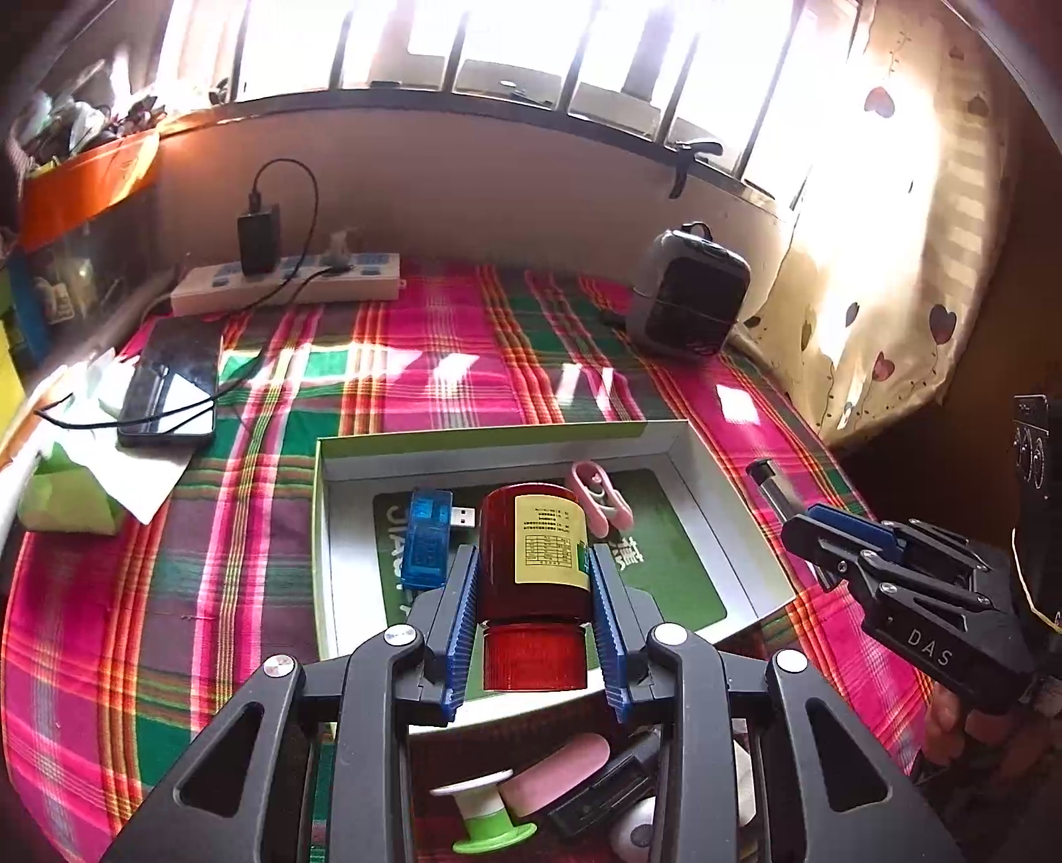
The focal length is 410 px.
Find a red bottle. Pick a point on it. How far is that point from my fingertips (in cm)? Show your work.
Where the fingertips would meet: pixel (528, 557), depth: about 13.1 cm
Red bottle: pixel (532, 591), depth: about 9.8 cm
Forward = object depth - fingertip depth = 9.8 - 13.1 = -3.3 cm
Right of the fingertips: about 0.1 cm
Down from the fingertips: about 0.0 cm
Total distance = sqrt(forward^2 + right^2 + down^2) = sqrt((-3.3)^2 + 0.1^2 + 0.0^2) = 3.3 cm
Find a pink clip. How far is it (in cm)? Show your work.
Position in the image: (603, 504)
Opposite edges: (580, 461), (612, 523)
Apparent size = sqrt((612 - 580)^2 + (523 - 461)^2) = 70 px
Real size: about 4.3 cm
Depth = focal length * real size / apparent size = 410 * 4.3 / 70 = 25.2 cm
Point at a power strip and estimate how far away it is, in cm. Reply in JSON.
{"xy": [208, 289], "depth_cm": 29.1}
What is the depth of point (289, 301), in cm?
33.2
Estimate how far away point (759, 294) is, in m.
0.554
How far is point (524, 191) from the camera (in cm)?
43.6
